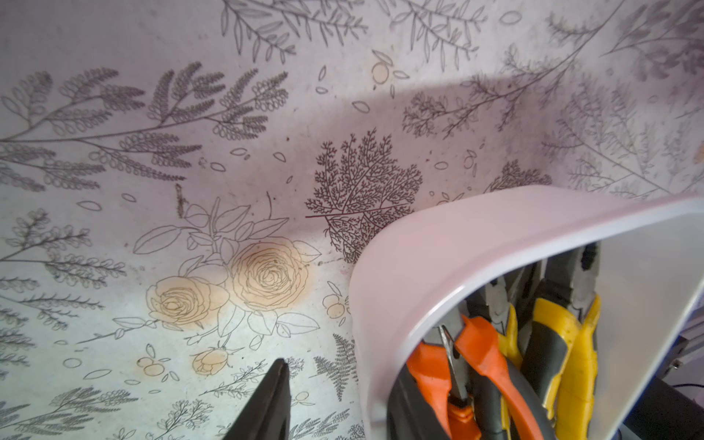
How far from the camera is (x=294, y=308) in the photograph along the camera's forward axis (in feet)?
0.439

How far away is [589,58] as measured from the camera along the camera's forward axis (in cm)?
12.4

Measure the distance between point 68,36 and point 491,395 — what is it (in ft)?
0.721

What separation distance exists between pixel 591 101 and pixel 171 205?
216mm

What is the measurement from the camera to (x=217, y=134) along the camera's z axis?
9.5 centimetres

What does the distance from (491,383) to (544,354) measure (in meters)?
0.031

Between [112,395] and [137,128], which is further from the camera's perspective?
[112,395]

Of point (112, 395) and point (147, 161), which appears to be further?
point (112, 395)

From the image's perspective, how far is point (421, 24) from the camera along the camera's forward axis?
9.9 centimetres

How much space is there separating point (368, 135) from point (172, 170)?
0.264 ft

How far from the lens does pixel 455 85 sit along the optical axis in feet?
0.366

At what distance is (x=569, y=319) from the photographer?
0.407 feet

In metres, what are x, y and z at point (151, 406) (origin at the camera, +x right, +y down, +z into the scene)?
(-0.105, 0.091, 0.134)

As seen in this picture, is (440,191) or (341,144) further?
(440,191)

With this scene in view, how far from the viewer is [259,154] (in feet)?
0.332

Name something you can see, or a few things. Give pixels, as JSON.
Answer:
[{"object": "white plastic storage tub", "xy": [404, 274]}]

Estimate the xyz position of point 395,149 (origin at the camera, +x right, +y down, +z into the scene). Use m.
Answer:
(0.024, -0.035, 0.116)

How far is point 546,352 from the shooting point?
128 millimetres
